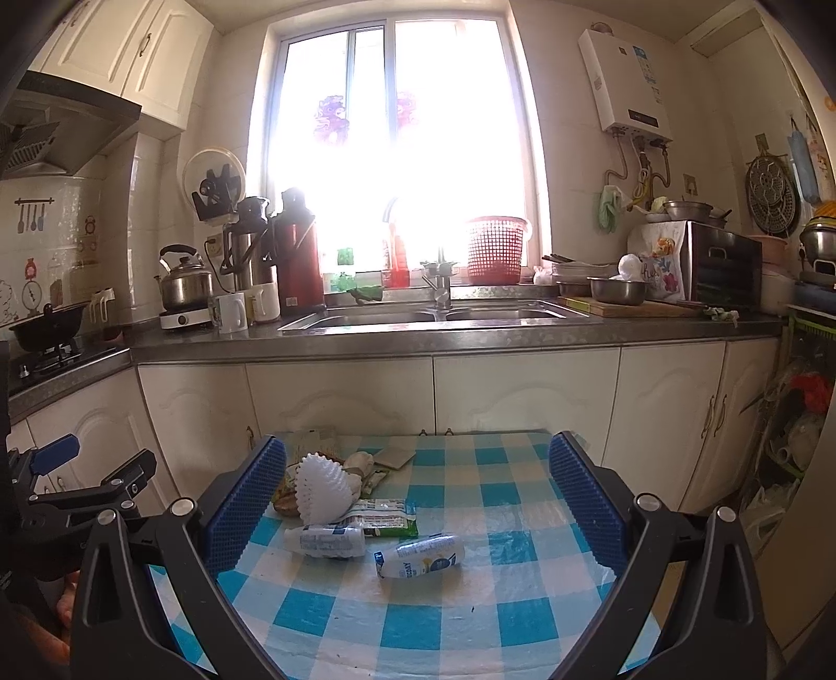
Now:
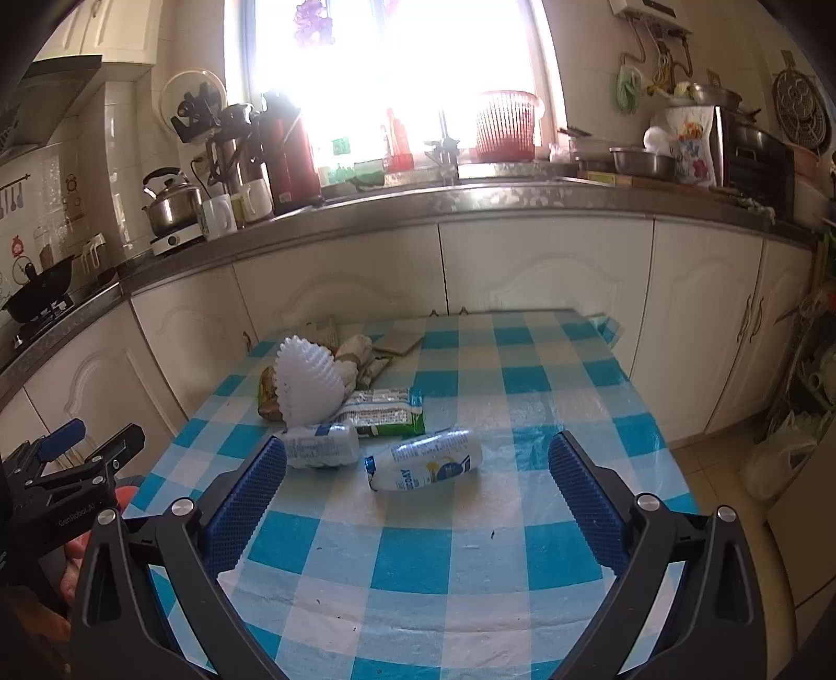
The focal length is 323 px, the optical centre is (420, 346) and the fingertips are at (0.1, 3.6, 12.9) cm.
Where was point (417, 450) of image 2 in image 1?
[416, 549]
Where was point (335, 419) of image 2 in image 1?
[343, 521]
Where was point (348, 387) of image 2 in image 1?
[354, 495]
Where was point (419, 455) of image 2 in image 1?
[418, 553]
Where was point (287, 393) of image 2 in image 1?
[306, 497]
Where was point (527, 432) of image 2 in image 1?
[500, 536]
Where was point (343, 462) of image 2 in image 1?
[353, 555]
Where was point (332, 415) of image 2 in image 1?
[341, 517]
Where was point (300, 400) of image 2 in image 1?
[318, 505]
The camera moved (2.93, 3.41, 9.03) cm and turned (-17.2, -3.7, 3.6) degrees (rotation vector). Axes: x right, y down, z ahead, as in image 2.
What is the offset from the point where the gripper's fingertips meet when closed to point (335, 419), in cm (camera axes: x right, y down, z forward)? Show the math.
Match in image 1: (343, 521)
Lens distortion: too large to triangulate
Depth by eye ≈ 32.5 cm
Right of the camera ≈ -8.9 cm
Down from the camera ≈ 7.8 cm
Offset = (right, down, depth) − fingertips = (-8.9, 7.8, 32.5) − (0.1, 3.6, 12.9) = (-9.0, 4.2, 19.6) cm
Between the fingers? no
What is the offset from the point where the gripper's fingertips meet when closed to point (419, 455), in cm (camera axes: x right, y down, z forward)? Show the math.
Match in image 1: (418, 553)
Lens distortion: large, but it has little effect on this depth
Without the rotation = (418, 553) rotated by (17.2, 3.7, -3.6) degrees = (447, 435)
Disparity in x = 447 − 419 = 28 px
Pixels from centre = 447 − 420 = 27 px
Depth = (focal length × move right − pixels from centre × move ahead) ÷ disparity = (323 × 2.93 − 27 × 9.03) ÷ 28 = (946.39 − 243.81) ÷ 28 = 702.58 ÷ 28 = 25.1 cm
Right of the camera ≈ 0.0 cm
Down from the camera ≈ 8.9 cm
Offset = (right, down, depth) − fingertips = (0.0, 8.9, 25.1) − (0.1, 3.6, 12.9) = (-0.1, 5.3, 12.2) cm
Between the fingers? no
